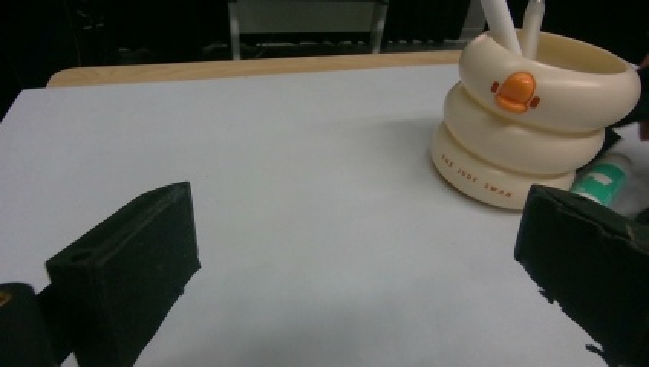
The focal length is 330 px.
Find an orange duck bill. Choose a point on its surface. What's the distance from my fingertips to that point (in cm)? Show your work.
Where the fingertips would meet: at (353, 206), depth ≈ 11.4 cm
Orange duck bill: at (515, 90), depth ≈ 18.2 cm
Ahead = object depth - fingertip depth = 18.2 - 11.4 = 6.8 cm
Right of the fingertips ≈ 9.5 cm
Down from the fingertips ≈ -5.9 cm
Distance = sqrt(ahead^2 + right^2 + down^2) = sqrt(6.8^2 + 9.5^2 + (-5.9)^2) = 13.1 cm
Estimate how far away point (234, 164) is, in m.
0.25
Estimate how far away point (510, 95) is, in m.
0.18
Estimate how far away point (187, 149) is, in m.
0.26
